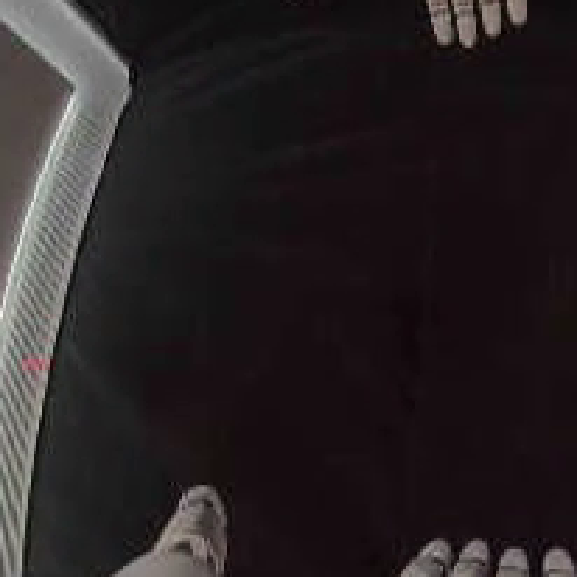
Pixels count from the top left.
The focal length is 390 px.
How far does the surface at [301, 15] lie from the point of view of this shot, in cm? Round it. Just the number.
97
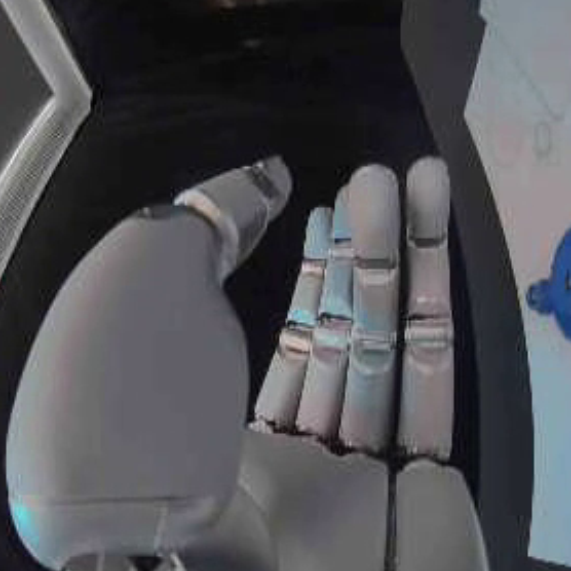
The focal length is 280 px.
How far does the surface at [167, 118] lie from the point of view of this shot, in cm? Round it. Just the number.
92
